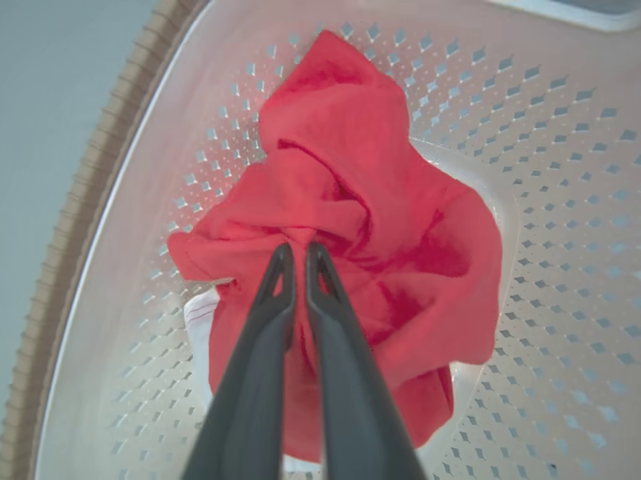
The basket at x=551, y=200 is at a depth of 17.5 cm.
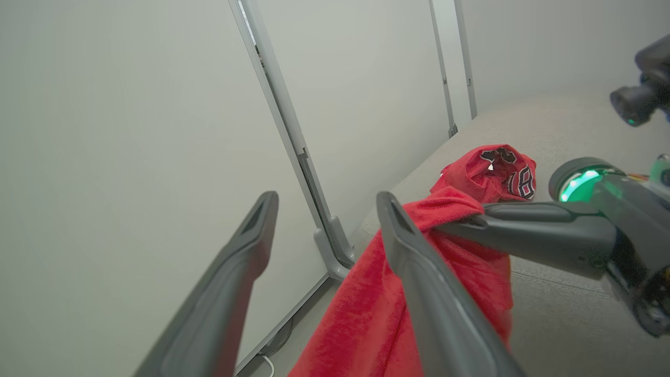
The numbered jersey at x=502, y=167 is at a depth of 44.0 cm.
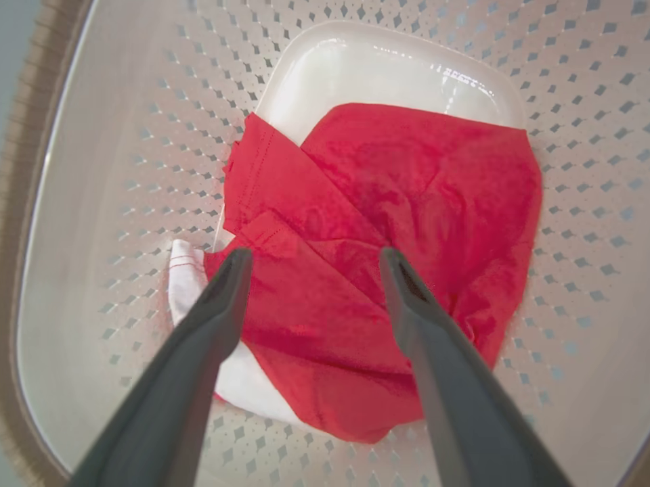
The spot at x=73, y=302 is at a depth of 15.5 cm.
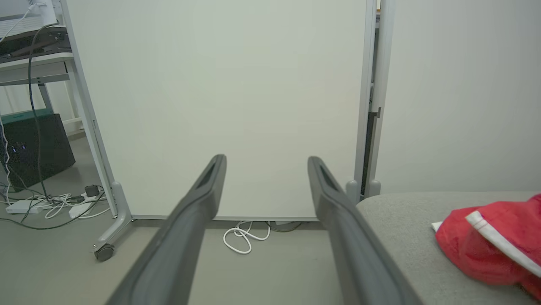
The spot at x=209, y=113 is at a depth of 71.8 cm.
